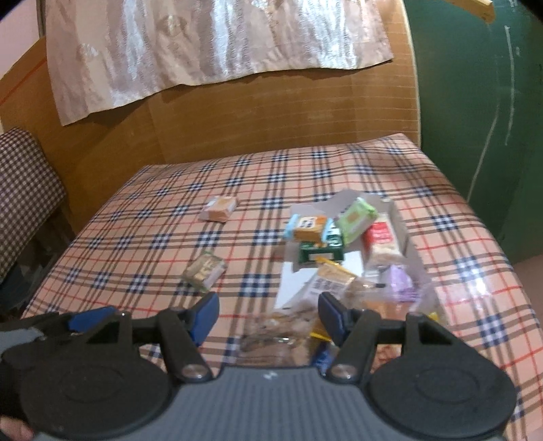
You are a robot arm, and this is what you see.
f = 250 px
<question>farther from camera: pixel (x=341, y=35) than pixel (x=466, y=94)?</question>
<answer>Yes</answer>
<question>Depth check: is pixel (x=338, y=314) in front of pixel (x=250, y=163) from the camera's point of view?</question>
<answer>Yes</answer>
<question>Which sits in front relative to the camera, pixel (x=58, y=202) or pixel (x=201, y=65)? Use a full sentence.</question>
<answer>For pixel (x=58, y=202) versus pixel (x=201, y=65), closer to the camera is pixel (x=201, y=65).</answer>
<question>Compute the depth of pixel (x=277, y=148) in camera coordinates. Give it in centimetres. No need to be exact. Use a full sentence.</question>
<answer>The distance between the lens and pixel (x=277, y=148) is 87 centimetres.</answer>
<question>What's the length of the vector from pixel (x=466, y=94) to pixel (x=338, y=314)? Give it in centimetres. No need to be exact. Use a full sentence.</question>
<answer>As the crow flies, pixel (x=466, y=94) to pixel (x=338, y=314) is 76 centimetres.</answer>
